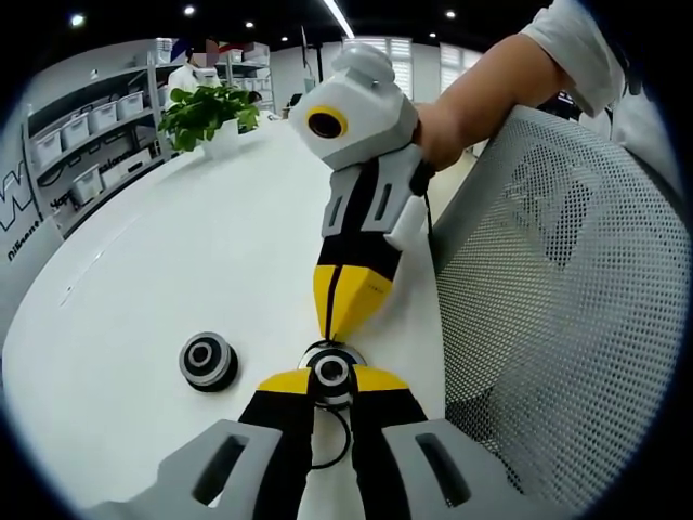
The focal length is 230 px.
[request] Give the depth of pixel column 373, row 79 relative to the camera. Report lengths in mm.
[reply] 112 millimetres
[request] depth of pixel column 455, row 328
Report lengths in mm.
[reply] 183 millimetres
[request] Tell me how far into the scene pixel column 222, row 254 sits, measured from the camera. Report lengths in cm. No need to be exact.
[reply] 24 centimetres
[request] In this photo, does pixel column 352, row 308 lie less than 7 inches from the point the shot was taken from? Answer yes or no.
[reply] yes
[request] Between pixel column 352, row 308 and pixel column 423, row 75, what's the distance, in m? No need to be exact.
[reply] 5.75 metres
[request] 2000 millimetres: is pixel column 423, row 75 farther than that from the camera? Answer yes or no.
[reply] yes
